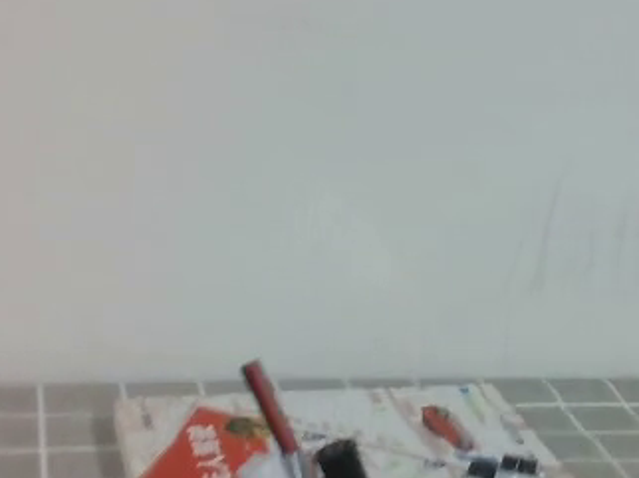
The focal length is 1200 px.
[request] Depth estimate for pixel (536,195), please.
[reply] Approximately 78.6 centimetres.
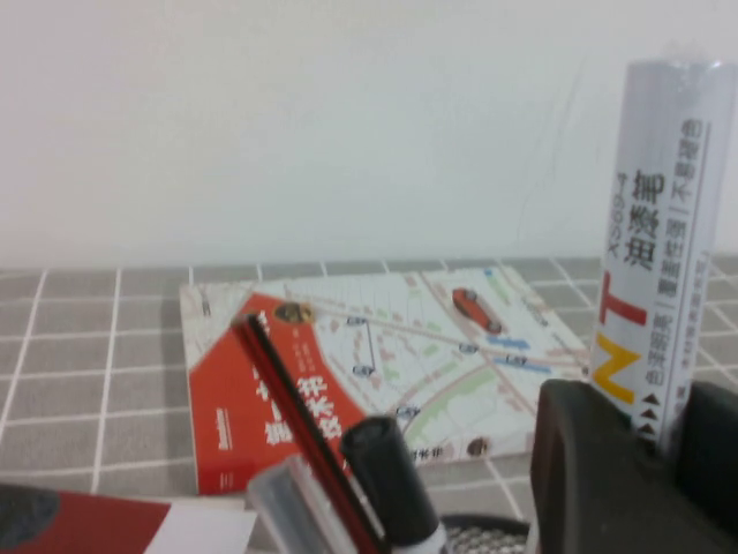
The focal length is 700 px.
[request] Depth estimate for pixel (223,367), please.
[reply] Approximately 38.5 centimetres.
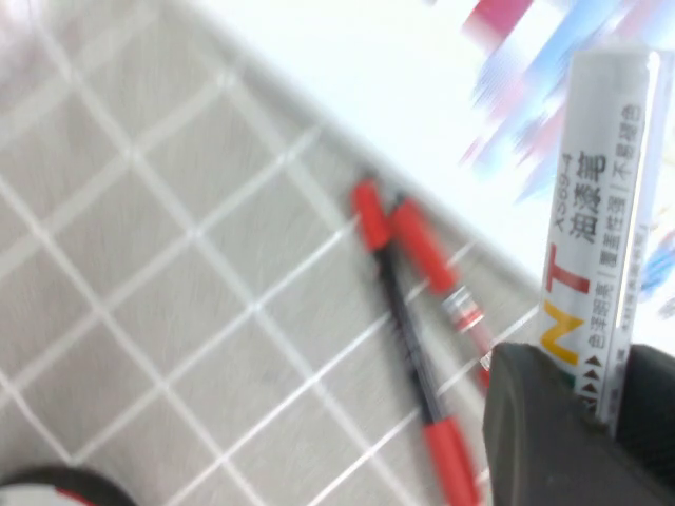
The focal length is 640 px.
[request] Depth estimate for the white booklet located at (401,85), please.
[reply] Approximately 26.2 centimetres.
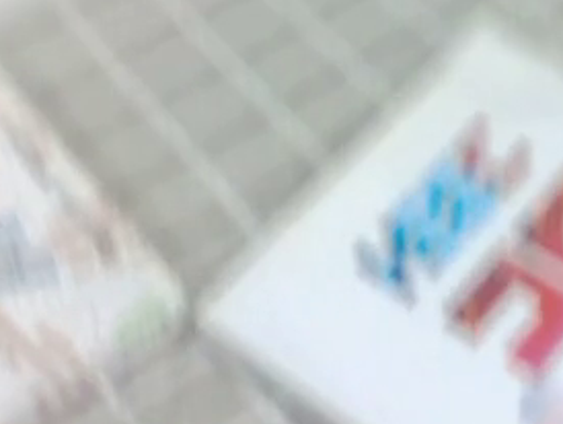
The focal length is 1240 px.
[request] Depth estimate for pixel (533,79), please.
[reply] Approximately 61.0 centimetres.
